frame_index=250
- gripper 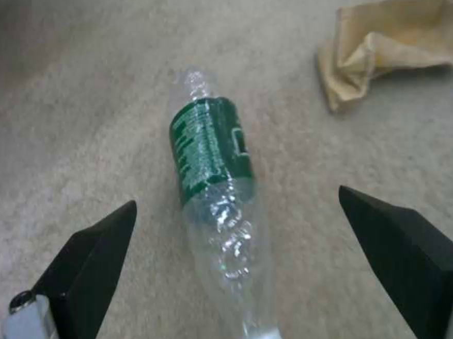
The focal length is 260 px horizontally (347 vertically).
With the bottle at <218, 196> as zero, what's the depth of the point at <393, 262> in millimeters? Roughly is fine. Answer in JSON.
{"result_mm": -69}

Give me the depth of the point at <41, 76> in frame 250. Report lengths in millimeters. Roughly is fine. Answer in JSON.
{"result_mm": 270}

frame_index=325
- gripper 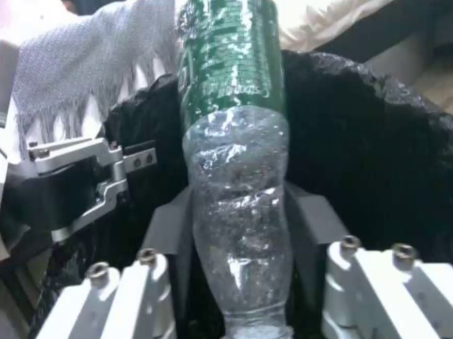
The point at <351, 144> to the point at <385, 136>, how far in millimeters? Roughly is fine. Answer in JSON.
{"result_mm": 23}

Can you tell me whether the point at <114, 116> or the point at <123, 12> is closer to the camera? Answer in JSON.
{"result": "point at <114, 116>"}

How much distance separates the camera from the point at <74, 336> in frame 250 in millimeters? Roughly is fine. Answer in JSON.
{"result_mm": 72}

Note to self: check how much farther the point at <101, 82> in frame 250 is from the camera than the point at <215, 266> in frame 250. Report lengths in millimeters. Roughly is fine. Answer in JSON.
{"result_mm": 106}

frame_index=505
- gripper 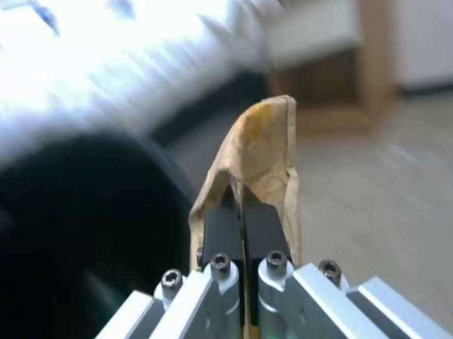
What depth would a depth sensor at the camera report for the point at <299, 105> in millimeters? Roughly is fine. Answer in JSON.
{"result_mm": 1232}

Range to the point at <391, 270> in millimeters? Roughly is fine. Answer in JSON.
{"result_mm": 488}

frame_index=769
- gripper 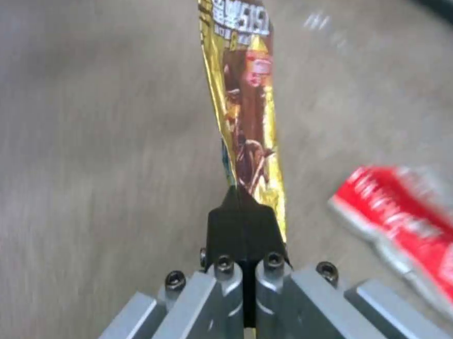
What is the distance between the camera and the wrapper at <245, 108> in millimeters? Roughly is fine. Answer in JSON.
{"result_mm": 144}

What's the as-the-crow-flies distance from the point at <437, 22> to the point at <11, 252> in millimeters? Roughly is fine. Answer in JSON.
{"result_mm": 1129}

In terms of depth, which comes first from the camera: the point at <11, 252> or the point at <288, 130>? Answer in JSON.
{"result": "point at <11, 252>"}

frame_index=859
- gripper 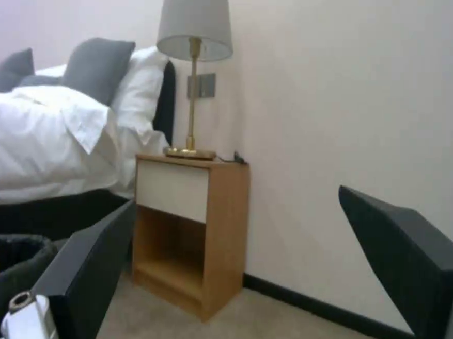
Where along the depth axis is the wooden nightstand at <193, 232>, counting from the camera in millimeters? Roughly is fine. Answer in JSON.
{"result_mm": 1294}

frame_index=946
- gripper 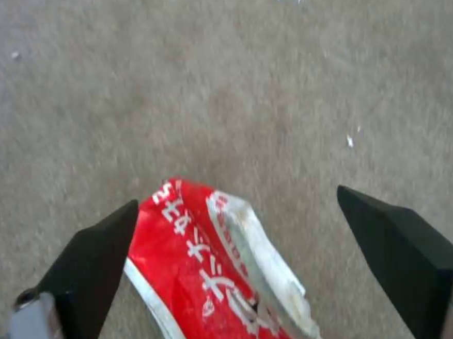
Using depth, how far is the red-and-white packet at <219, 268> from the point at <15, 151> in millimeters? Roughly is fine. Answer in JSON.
{"result_mm": 183}

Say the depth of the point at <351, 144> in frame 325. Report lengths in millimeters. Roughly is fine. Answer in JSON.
{"result_mm": 191}

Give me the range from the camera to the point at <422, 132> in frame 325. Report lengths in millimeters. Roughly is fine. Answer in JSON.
{"result_mm": 159}

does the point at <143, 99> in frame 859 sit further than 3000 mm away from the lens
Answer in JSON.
{"result": false}

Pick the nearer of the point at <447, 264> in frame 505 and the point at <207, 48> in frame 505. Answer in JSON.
{"result": "point at <447, 264> in frame 505"}

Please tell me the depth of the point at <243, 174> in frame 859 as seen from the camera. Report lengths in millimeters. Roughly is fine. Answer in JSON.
{"result_mm": 1101}

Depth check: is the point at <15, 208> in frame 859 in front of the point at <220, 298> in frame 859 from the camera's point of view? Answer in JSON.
{"result": true}

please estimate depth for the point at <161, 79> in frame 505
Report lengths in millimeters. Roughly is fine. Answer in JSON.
{"result_mm": 799}

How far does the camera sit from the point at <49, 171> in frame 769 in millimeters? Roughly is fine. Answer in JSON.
{"result_mm": 311}

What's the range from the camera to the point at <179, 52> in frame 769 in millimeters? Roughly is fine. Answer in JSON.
{"result_mm": 502}

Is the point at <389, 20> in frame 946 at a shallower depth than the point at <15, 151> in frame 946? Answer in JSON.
{"result": false}

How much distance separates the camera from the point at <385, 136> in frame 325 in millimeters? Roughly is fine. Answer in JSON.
{"result_mm": 174}

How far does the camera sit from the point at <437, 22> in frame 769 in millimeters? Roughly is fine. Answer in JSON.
{"result_mm": 818}

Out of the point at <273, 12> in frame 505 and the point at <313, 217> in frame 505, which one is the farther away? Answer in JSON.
{"result": "point at <273, 12> in frame 505"}

